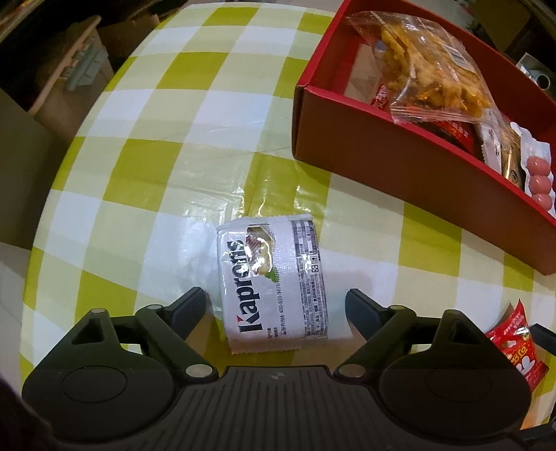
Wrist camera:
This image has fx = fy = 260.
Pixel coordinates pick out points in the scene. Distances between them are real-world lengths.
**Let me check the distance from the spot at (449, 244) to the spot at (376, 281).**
approx 6.7 centimetres

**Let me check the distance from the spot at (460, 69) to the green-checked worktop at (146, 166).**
approx 22.0 centimetres

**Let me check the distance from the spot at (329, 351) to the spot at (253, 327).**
approx 5.1 centimetres

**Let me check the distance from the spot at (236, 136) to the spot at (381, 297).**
approx 14.7 centimetres

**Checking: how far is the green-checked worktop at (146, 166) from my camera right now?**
17.1 centimetres or so.

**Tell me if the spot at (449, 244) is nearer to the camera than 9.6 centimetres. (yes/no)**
no

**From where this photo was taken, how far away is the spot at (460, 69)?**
Around 10.0 centimetres.

